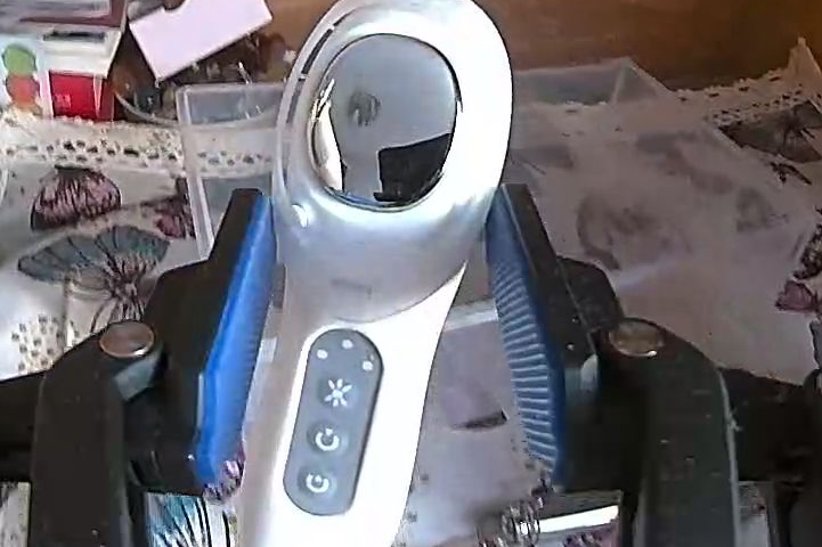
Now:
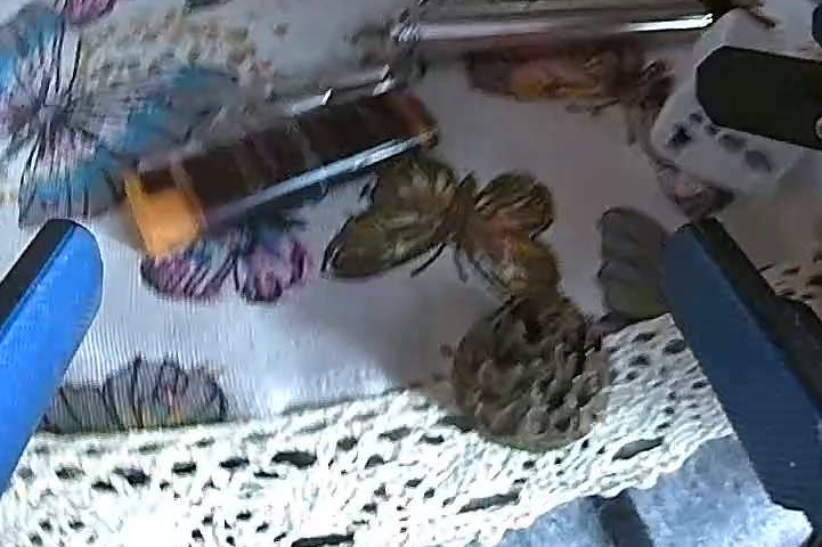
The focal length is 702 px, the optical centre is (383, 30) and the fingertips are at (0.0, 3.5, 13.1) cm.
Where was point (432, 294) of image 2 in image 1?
out of view
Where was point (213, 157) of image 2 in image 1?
out of view
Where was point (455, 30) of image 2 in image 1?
[562, 519]
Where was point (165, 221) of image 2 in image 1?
out of view
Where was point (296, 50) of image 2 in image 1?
[426, 533]
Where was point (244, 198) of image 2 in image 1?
out of view
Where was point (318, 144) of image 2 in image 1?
out of view
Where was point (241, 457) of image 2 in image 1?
out of view
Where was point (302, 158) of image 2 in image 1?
out of view
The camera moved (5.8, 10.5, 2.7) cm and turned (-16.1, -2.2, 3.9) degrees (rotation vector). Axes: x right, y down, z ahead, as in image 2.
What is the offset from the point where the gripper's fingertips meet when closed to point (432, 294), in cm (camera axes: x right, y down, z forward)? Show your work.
Match in image 1: out of view, so can't triangulate
Depth by eye ~ 14.7 cm
Right of the camera ~ 1.1 cm
Down from the camera ~ 5.8 cm
Offset = (right, down, depth) - fingertips = (1.1, 5.8, 14.7) - (0.0, 3.5, 13.1) = (1.1, 2.3, 1.6) cm
Would the fingertips close on that exact spot? no
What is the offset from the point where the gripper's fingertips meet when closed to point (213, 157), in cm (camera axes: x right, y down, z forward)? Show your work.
Match in image 1: out of view, so can't triangulate
Depth by eye ~ 16.3 cm
Right of the camera ~ -4.1 cm
Down from the camera ~ 3.1 cm
Offset = (right, down, depth) - fingertips = (-4.1, 3.1, 16.3) - (0.0, 3.5, 13.1) = (-4.1, -0.4, 3.2) cm
Would the fingertips close on that exact spot? no
